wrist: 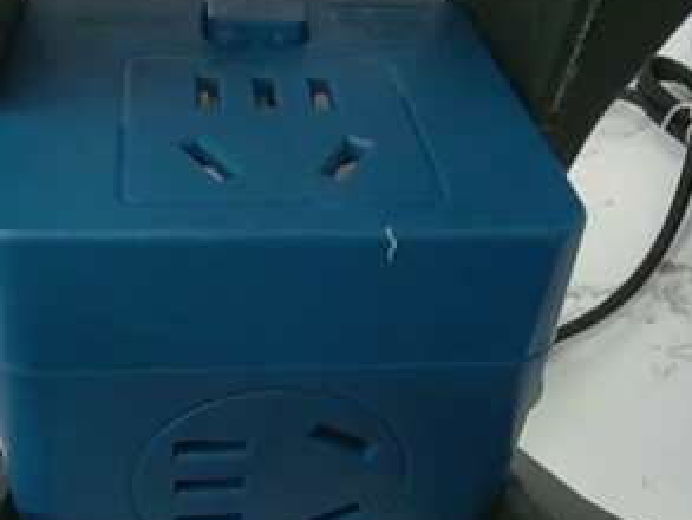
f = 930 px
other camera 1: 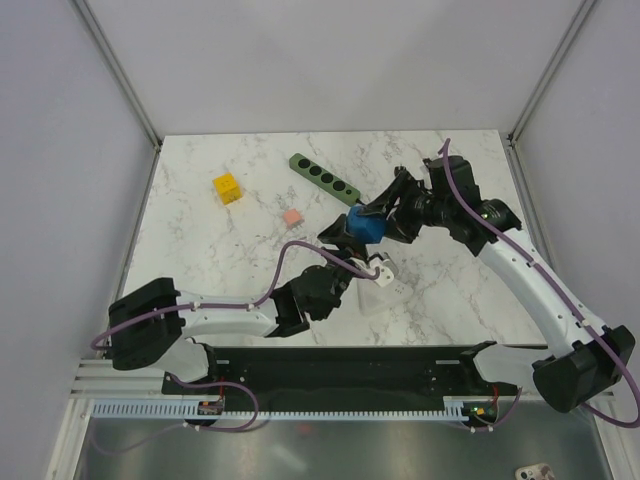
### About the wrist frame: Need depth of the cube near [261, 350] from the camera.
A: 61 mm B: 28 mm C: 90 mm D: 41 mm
C

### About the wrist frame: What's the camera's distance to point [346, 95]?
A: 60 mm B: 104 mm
B

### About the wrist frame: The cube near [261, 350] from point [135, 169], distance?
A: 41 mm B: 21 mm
B

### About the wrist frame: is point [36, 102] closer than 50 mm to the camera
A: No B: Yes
A

